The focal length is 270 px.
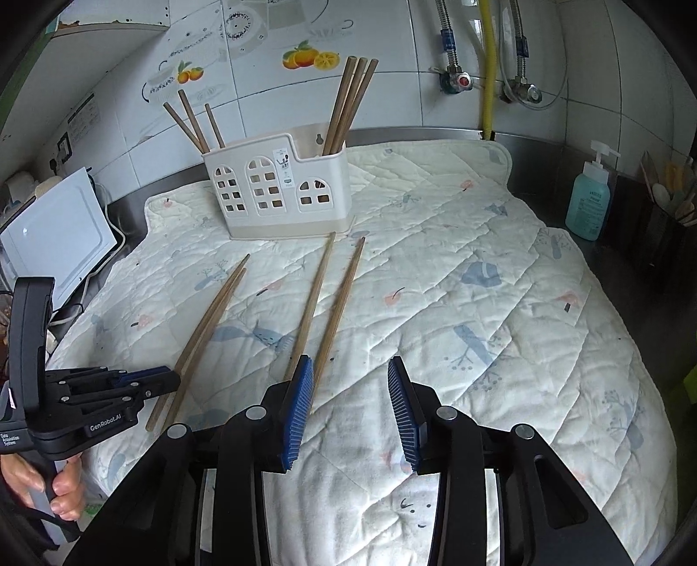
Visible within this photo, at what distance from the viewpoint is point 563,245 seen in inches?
10.18

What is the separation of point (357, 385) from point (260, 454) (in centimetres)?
12.4

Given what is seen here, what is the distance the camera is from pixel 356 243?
1.055 ft

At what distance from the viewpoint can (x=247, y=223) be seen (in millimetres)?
357

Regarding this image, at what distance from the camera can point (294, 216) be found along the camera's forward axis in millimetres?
335

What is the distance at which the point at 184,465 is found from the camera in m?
0.052

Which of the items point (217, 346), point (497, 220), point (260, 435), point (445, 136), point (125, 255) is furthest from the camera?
point (125, 255)

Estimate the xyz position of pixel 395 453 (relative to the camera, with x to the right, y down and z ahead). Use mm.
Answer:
(29, 95, 140)

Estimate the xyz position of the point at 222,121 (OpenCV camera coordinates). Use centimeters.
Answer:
(-24.7, -34.4, 40.4)

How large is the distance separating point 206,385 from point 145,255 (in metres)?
0.384

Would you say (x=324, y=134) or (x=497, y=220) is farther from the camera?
(x=497, y=220)

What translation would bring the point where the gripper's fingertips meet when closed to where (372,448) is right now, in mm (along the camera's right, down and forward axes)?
(14, 57, 16)

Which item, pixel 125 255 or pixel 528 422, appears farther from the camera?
pixel 125 255

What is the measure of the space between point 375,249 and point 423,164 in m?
0.230

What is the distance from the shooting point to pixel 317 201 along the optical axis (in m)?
0.317

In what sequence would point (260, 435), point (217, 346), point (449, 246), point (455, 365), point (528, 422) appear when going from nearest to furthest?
point (260, 435) → point (528, 422) → point (455, 365) → point (217, 346) → point (449, 246)

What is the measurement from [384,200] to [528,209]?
24.7 centimetres

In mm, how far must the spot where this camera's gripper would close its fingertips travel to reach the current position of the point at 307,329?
104

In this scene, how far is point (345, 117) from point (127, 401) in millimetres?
308

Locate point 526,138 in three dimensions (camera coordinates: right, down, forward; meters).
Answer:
(0.337, -0.299, 0.358)

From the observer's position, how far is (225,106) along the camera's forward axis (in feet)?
1.253

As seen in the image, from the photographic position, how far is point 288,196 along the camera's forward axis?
31.6 centimetres

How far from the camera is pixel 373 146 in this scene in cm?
41.0

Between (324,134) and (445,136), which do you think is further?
(445,136)

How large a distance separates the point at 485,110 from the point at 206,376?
0.567 m

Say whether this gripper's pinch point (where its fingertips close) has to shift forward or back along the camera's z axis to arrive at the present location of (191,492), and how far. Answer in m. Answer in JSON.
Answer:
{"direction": "back", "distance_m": 0.081}

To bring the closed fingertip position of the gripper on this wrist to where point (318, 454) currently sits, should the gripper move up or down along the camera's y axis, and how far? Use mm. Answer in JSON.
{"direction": "down", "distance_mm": 62}
